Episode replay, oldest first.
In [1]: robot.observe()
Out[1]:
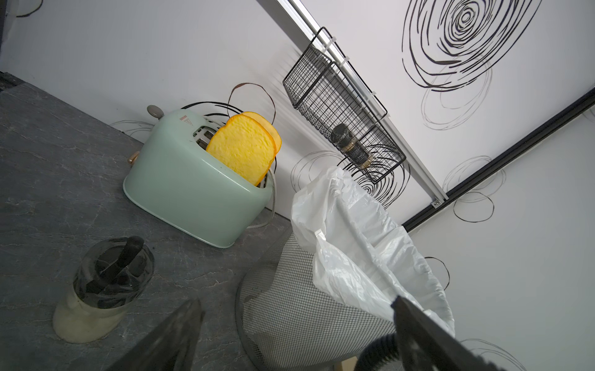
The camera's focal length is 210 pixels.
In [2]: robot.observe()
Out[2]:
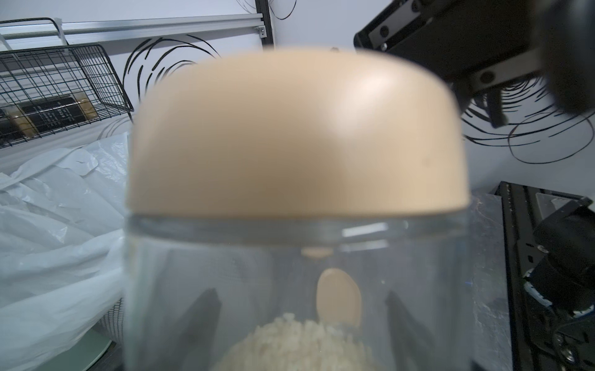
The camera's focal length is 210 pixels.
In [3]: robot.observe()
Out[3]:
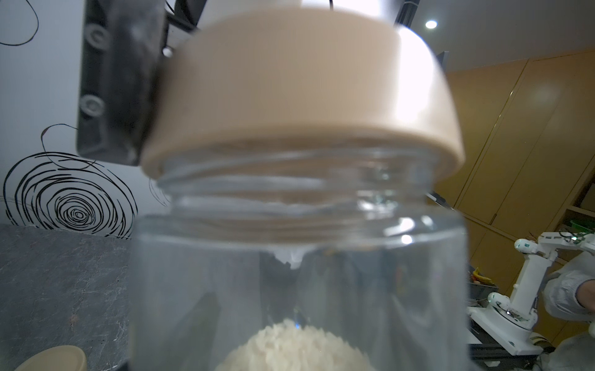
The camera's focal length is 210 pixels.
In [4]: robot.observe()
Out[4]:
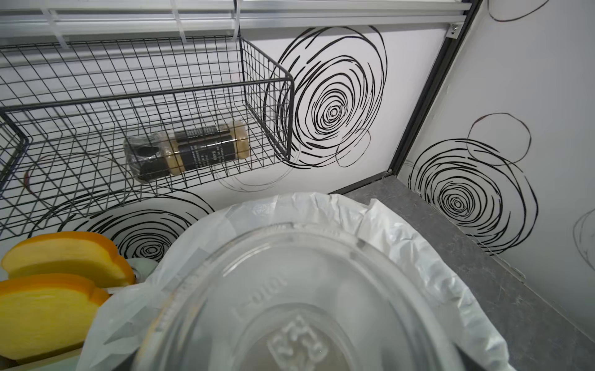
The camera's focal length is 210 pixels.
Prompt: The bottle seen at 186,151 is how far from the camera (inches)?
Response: roughly 7.6 in

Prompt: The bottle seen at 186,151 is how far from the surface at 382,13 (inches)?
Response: roughly 15.3 in

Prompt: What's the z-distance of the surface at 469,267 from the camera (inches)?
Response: roughly 19.3 in

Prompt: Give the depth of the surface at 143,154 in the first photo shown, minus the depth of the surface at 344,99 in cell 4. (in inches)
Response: -5.6 in

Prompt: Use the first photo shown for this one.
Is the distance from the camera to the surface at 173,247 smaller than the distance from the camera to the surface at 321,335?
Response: no

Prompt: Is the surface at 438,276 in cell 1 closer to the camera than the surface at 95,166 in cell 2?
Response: no

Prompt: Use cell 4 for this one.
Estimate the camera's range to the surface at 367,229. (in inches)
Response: roughly 8.4 in

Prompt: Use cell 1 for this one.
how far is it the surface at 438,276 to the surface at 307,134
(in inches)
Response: roughly 27.0 in

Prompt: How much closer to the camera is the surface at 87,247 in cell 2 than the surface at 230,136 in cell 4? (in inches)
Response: 3.5 in

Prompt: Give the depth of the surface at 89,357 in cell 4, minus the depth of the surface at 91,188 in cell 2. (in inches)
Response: -5.4 in

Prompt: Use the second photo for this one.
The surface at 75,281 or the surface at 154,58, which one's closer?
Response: the surface at 75,281

